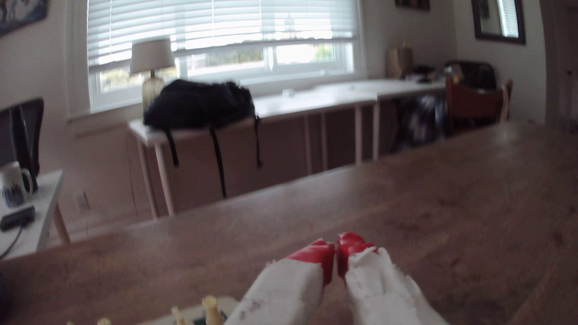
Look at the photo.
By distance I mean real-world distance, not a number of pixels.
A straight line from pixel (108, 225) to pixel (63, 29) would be 148 centimeters long.
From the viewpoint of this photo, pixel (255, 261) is 45 centimeters away.
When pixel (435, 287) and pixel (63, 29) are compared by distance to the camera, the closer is pixel (435, 287).
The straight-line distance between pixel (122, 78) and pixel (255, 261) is 218 centimeters.
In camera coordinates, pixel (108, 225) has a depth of 232 centimeters.
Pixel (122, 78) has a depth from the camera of 215 centimeters.
